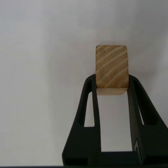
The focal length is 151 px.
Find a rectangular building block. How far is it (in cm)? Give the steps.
Location: (111, 68)
Opposite edges: (95, 70), (128, 70)
Size in the image = 128 - 95 = 33 px
True size ≈ 2.4 cm
Depth = focal length · true size / size in the image = 151 · 2.4 / 33 = 11.0 cm
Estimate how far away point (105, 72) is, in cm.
11.3
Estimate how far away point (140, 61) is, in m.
0.144
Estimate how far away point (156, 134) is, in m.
0.076
